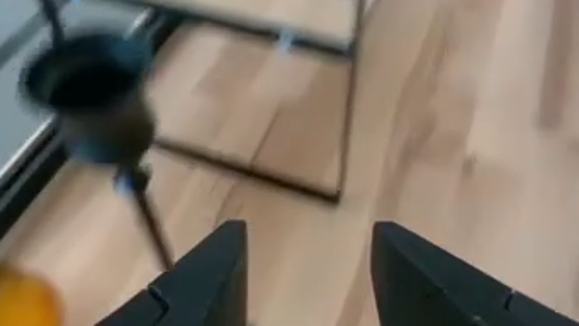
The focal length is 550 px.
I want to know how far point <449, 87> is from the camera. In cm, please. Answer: Looks like 46.5 cm.
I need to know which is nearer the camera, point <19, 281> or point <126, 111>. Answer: Point <126, 111>, I think.
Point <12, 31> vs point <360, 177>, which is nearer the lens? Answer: Point <360, 177> is closer.
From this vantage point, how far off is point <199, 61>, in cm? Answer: It's roughly 47.1 cm from the lens.
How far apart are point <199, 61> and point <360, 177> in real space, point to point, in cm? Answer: It's about 17.4 cm.
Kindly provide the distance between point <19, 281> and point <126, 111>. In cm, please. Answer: Just about 23.3 cm.
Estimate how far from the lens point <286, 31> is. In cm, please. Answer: Estimated at 27.5 cm.
